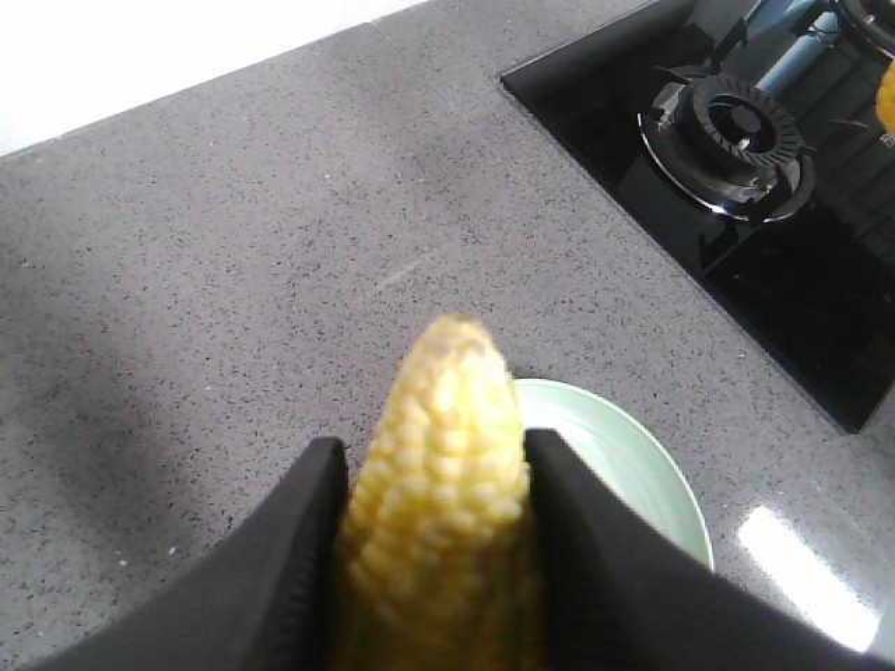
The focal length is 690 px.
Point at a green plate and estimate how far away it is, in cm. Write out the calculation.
Location: (610, 441)
Edges: (523, 379), (704, 520)
Size in the image = √((704 − 523)² + (520 − 379)²) = 229 px
Physical size ≈ 13.9 cm
Depth = focal length × physical size / size in the image = 690 × 13.9 / 229 = 41.9 cm
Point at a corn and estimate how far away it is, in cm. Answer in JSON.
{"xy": [437, 576], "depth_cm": 8.6}
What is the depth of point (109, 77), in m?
0.47
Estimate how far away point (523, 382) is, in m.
0.45
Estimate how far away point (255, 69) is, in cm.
55.3
